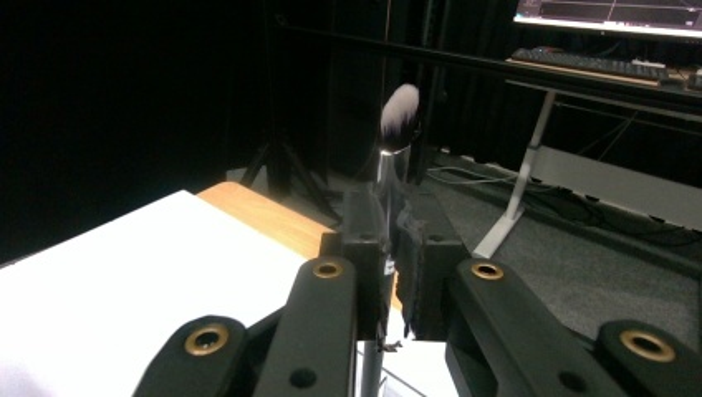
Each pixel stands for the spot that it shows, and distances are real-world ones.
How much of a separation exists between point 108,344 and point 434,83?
4.767ft

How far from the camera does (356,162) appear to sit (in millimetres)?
1697

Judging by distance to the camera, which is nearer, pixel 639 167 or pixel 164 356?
pixel 164 356

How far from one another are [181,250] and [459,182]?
1.735 meters

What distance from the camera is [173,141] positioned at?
1.284 metres

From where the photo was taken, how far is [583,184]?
149.9cm

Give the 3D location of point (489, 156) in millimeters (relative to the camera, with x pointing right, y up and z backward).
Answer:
(826, 249, -2139)

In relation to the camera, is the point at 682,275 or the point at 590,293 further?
the point at 682,275

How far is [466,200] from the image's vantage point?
1.859 meters

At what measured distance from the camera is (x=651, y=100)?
81.8cm

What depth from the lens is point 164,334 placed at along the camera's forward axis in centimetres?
39.6

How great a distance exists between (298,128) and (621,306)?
1454 mm

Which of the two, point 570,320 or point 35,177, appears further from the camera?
point 570,320

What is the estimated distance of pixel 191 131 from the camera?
1340mm

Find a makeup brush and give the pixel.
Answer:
(396, 124)

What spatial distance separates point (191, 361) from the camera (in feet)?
0.170

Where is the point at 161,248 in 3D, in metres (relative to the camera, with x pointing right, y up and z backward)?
(-0.271, -0.073, -0.513)

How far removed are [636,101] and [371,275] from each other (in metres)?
1.033
